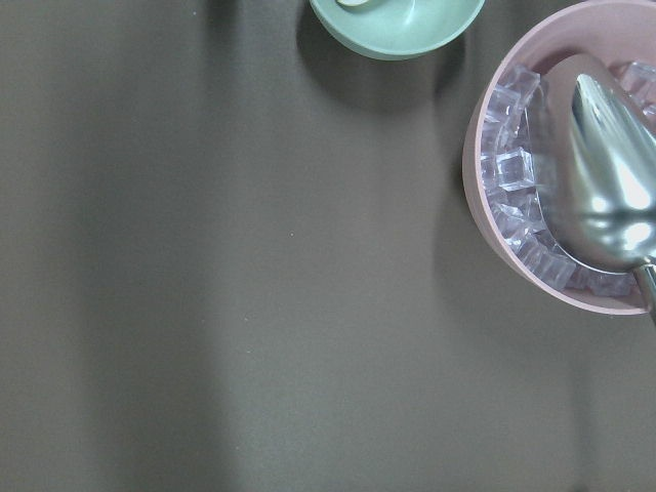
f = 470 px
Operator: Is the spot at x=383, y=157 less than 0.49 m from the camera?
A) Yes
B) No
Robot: A
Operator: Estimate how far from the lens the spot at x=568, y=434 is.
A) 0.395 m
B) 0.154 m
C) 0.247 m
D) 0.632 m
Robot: A
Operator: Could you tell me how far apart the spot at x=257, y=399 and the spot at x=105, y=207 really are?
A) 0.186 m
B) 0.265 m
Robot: A
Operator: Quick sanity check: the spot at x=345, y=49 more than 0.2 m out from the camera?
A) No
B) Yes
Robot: B
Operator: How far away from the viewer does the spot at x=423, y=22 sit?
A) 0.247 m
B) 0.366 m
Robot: B
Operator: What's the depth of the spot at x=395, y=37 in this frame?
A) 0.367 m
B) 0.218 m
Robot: A
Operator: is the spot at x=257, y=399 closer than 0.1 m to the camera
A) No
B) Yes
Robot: A
